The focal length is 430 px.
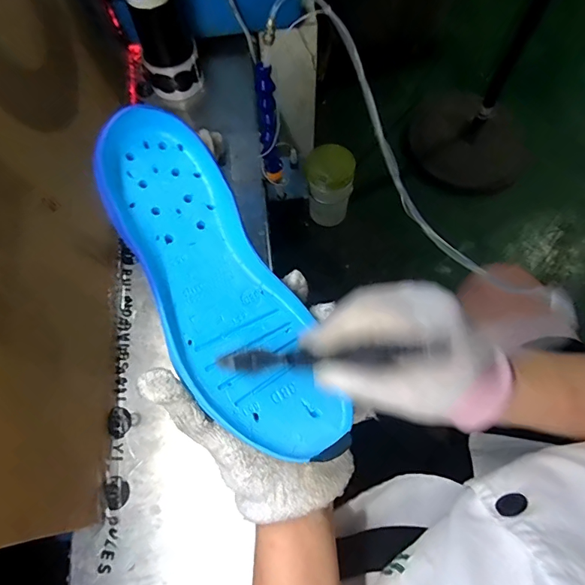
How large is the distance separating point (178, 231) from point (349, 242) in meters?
0.945

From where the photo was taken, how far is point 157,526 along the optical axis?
45.7 centimetres

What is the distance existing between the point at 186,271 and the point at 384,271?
993 millimetres

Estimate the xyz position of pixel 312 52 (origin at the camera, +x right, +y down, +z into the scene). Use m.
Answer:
(0.035, -0.423, 0.756)

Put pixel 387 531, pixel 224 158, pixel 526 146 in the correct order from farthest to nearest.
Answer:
pixel 526 146, pixel 224 158, pixel 387 531

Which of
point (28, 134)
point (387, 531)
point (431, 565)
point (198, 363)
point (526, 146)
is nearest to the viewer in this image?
point (431, 565)

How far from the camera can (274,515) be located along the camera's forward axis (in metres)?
0.283

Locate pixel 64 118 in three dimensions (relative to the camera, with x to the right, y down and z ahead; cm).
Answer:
(-25.8, -19.7, 48.3)

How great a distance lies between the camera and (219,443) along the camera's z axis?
284mm

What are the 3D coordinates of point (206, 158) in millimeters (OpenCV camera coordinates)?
(-60, -94, 302)

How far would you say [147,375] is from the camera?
0.907 feet

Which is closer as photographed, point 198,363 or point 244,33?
point 198,363

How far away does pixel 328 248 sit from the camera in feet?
3.987

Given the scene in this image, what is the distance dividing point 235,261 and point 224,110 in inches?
17.52

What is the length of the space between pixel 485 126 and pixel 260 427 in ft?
4.226

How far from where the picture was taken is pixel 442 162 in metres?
1.377

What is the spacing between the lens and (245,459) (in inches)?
11.13

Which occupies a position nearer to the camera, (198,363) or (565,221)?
(198,363)

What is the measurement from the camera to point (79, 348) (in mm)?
451

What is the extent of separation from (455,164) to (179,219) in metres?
1.276

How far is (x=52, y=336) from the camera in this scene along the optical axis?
406 millimetres

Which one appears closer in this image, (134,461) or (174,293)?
(174,293)

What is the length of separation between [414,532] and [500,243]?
3.734 ft
